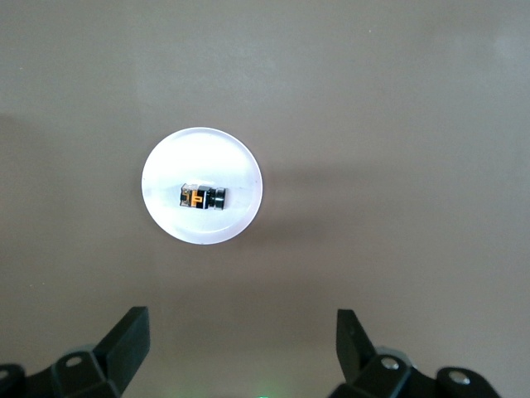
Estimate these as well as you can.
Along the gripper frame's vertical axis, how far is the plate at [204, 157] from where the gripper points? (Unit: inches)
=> up 3.4 inches
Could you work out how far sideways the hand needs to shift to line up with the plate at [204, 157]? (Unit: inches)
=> left 3.2 inches
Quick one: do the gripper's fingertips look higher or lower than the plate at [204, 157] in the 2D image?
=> lower
